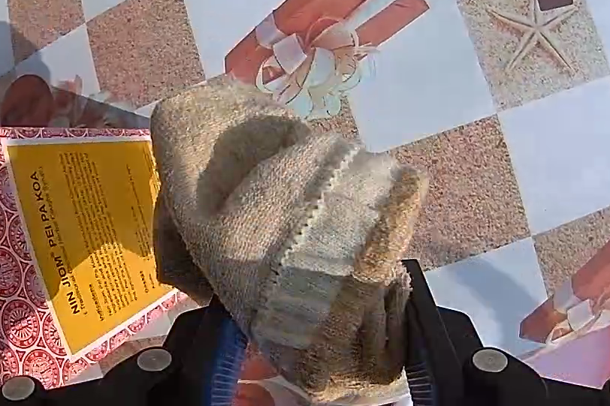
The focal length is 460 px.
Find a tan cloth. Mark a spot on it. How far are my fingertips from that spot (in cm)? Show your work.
Where the fingertips would meet: pixel (326, 281), depth ≈ 12.9 cm
Tan cloth: pixel (278, 218), depth ≈ 9.2 cm
Forward = object depth - fingertip depth = 9.2 - 12.9 = -3.7 cm
Right of the fingertips ≈ -1.0 cm
Down from the fingertips ≈ -2.4 cm
Straight-line distance = √(forward² + right² + down²) = √((-3.7)² + (-1.0)² + (-2.4)²) = 4.5 cm
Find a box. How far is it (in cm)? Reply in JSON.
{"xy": [7, 245], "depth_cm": 10.4}
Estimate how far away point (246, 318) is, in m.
0.089
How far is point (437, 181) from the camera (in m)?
0.220
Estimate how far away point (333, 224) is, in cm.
9.3
